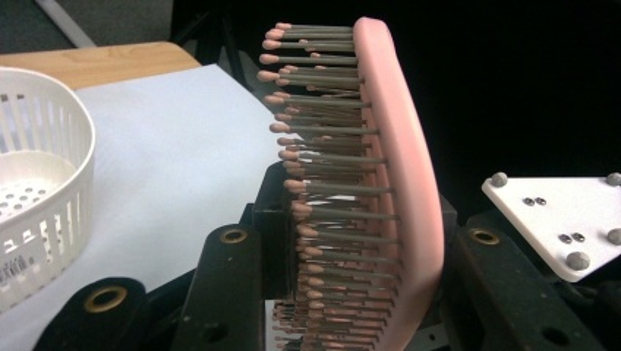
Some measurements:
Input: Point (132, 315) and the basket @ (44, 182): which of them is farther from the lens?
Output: the basket @ (44, 182)
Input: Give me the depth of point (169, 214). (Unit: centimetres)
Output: approx. 29.4cm
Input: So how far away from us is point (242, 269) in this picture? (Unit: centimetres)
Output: approx. 6.2cm
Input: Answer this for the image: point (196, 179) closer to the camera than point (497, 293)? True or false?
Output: false
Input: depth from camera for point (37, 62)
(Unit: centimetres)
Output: approx. 37.4cm
